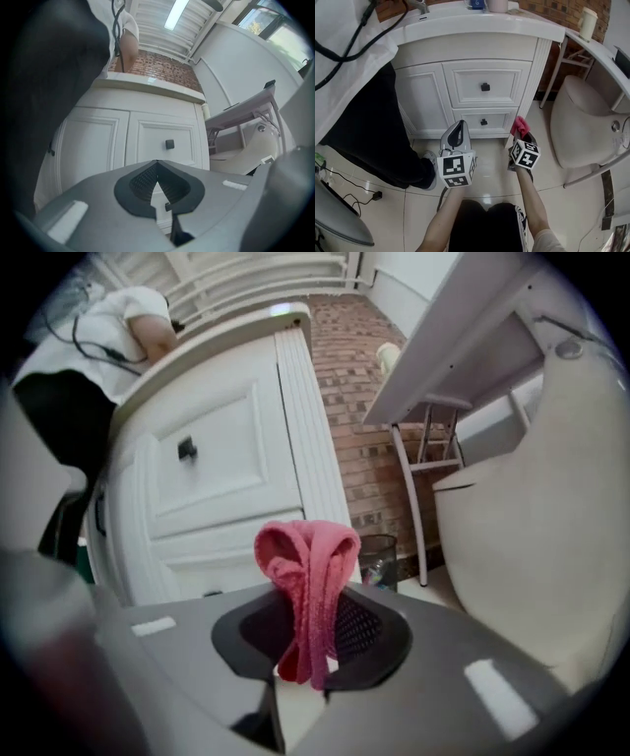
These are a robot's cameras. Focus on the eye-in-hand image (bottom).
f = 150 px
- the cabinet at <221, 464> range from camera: 7.1 in.
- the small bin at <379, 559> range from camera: 20.4 in.
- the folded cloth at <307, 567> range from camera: 3.2 in.
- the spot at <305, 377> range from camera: 6.8 in.
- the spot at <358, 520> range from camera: 26.4 in.
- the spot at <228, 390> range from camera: 7.0 in.
